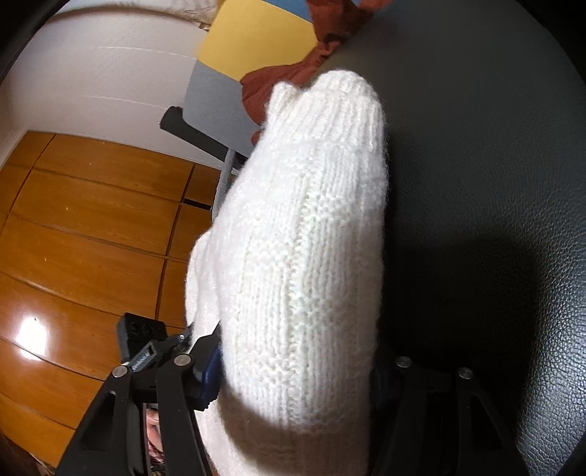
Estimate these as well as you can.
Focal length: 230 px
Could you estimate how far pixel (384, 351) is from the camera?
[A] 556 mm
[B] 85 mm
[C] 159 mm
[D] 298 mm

B

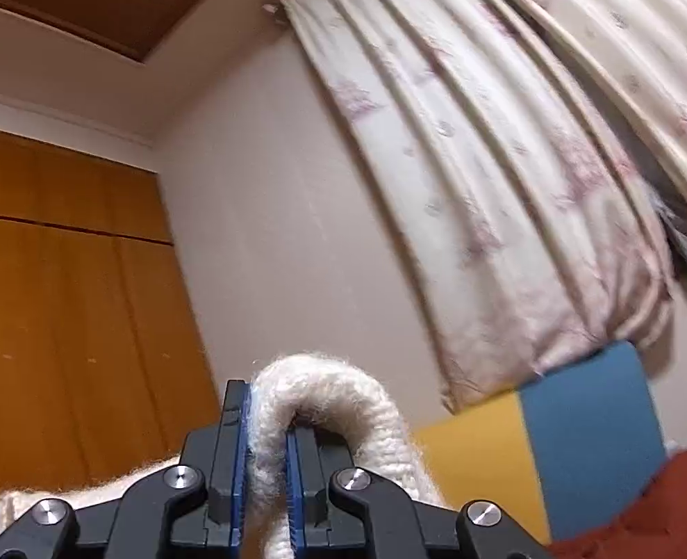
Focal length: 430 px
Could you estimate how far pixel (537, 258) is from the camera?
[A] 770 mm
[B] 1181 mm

B

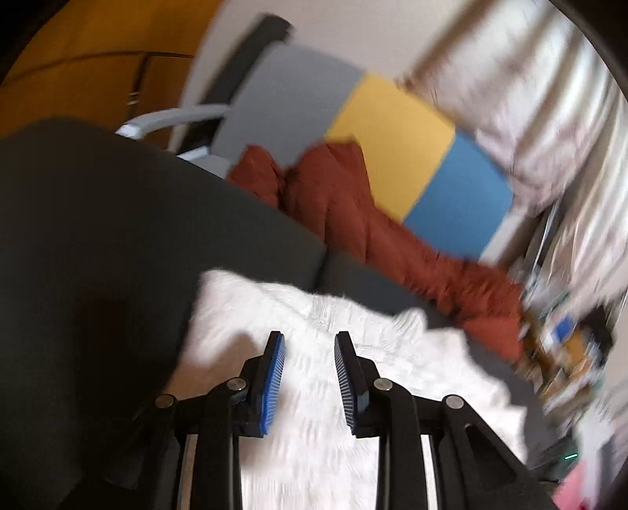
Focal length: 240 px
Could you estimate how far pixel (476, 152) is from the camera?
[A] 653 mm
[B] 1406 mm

A

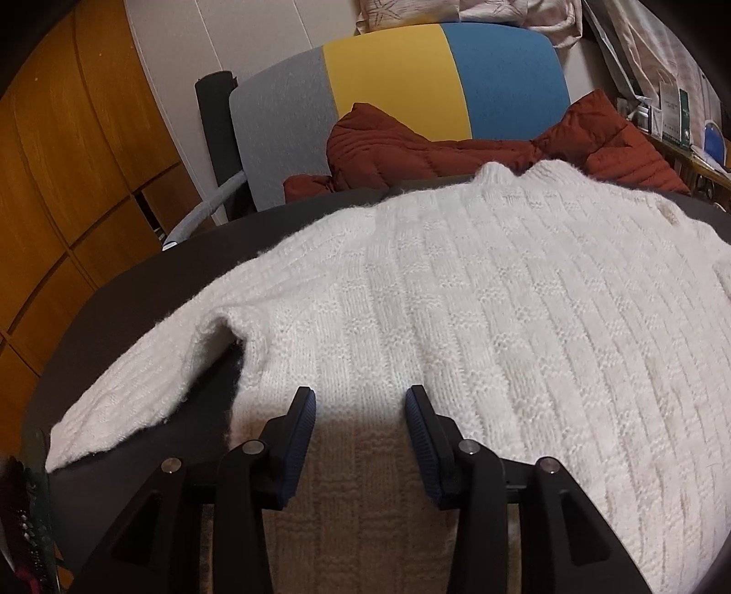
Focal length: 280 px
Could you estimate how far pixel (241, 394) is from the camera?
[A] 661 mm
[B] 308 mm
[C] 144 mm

C

